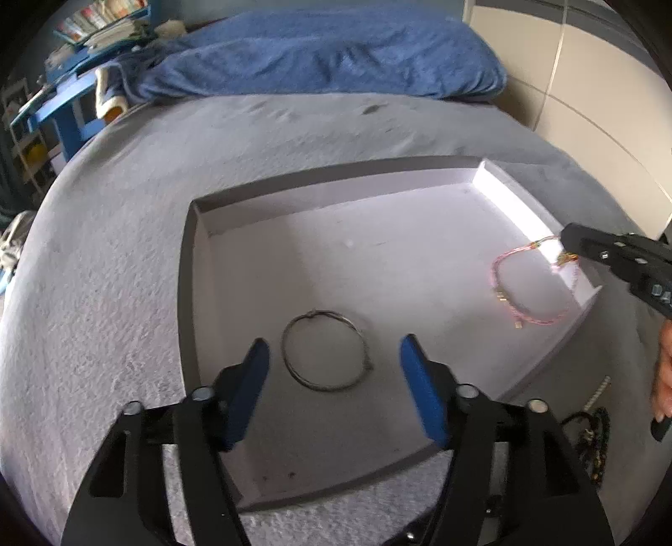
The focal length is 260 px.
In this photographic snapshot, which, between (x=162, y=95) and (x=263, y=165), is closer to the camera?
(x=263, y=165)

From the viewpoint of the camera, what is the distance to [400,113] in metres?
0.43

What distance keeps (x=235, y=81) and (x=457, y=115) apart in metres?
0.61

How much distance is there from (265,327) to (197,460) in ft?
0.32

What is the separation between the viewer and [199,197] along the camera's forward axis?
15.9 centimetres

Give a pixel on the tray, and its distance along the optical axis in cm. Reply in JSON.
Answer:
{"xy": [189, 273], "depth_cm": 12.8}

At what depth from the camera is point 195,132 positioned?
0.34 m

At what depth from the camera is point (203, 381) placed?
3.83 inches

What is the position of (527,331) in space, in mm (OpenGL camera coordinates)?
(135, -38, -143)

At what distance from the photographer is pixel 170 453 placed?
91 millimetres

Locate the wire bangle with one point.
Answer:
(326, 351)

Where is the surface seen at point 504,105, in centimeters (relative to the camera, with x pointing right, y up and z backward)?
(101.9, 104.0, -104.9)

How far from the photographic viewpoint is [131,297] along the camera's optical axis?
147 mm

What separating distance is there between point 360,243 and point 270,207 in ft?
0.24

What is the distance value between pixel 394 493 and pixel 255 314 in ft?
0.41

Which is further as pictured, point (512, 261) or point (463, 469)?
point (512, 261)

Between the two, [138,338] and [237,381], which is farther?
[138,338]

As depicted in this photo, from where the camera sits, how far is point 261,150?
0.939 feet

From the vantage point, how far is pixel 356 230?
0.637ft
